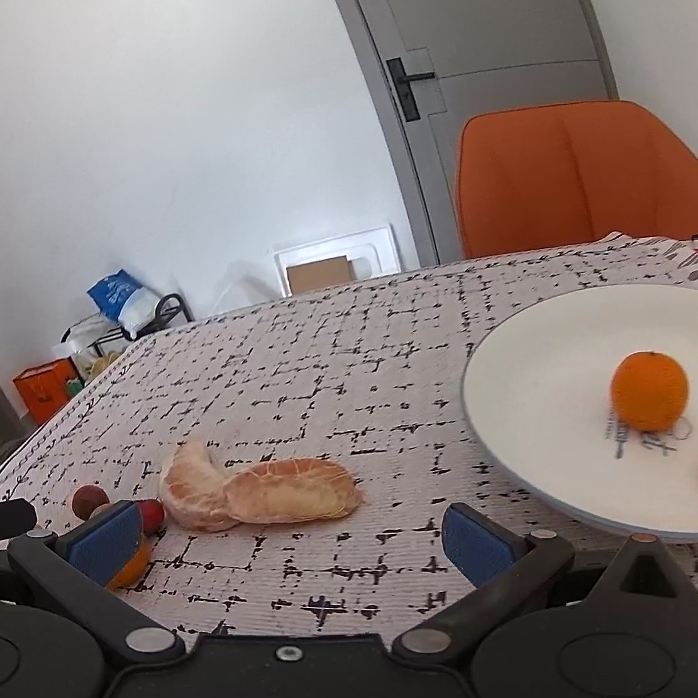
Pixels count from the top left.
### longest dimension the peeled citrus segment located at 270,492
7 centimetres

### How far away does the peeled citrus segment located at 270,492 sit from the point where this was shot?
23 centimetres

### Quick one: depth of the orange located at 648,382?
17 centimetres

### The white plate located at 536,382 is how far from the peeled citrus segment located at 270,492?
16 centimetres

